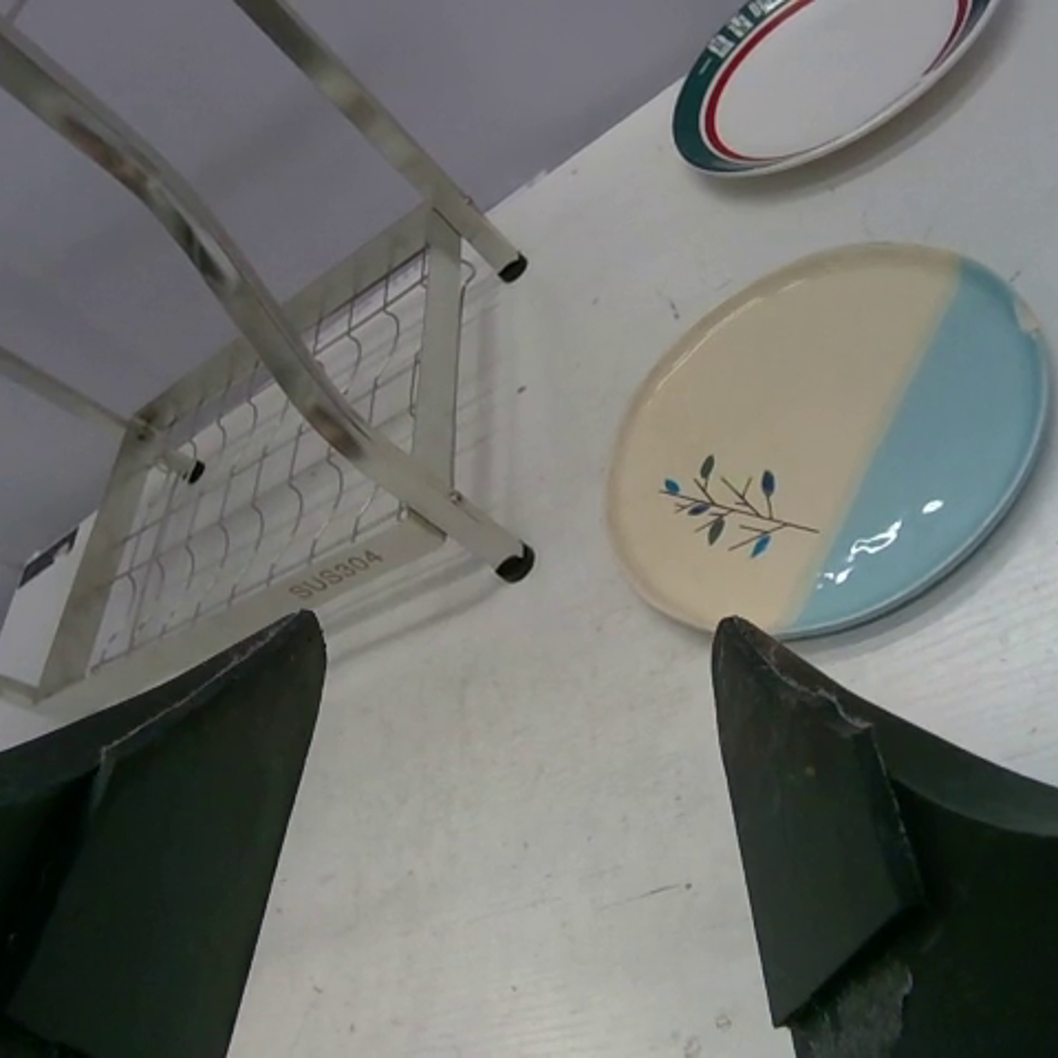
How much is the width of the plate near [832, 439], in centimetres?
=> 20.5 cm.
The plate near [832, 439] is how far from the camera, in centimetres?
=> 39.1 cm.
